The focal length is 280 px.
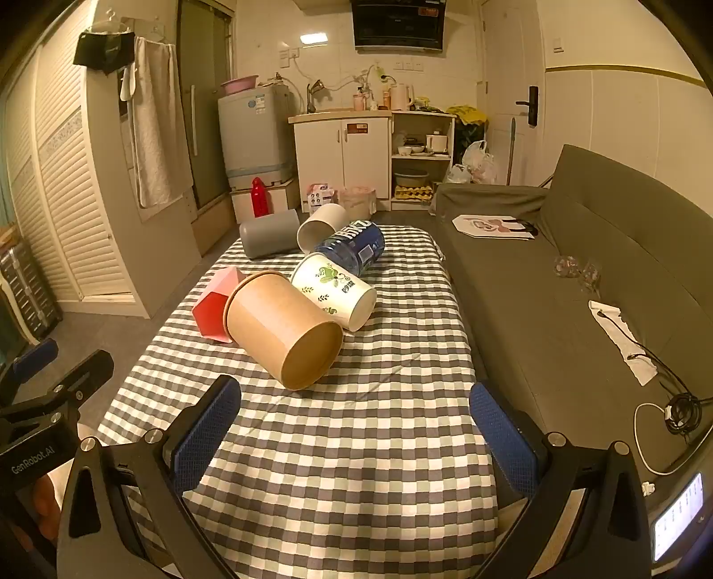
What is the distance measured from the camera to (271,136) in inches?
64.28

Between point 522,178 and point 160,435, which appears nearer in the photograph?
point 160,435

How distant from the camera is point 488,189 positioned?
3.498 feet

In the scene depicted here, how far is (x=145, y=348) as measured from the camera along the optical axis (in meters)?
0.944

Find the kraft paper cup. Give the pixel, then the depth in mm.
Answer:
(285, 328), 209 mm

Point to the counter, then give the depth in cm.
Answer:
(357, 446), 19.4 cm

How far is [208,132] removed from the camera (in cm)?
149.6

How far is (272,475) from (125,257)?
1.290 m

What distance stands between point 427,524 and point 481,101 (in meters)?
2.559

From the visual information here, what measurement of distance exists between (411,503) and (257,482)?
0.115 metres

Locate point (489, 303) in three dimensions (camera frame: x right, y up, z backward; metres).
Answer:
(0.343, -0.012, -0.647)

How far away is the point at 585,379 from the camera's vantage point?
0.417 m

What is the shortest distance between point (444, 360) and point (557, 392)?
364mm

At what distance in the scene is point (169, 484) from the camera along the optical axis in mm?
44

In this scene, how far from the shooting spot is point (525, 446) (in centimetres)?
6.0

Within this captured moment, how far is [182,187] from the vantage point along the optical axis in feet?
4.129

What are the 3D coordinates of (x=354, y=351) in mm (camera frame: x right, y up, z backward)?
(-1, -53, -277)

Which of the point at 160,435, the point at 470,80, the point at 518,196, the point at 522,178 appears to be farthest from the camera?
the point at 470,80

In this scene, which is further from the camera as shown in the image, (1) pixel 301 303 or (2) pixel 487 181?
(2) pixel 487 181
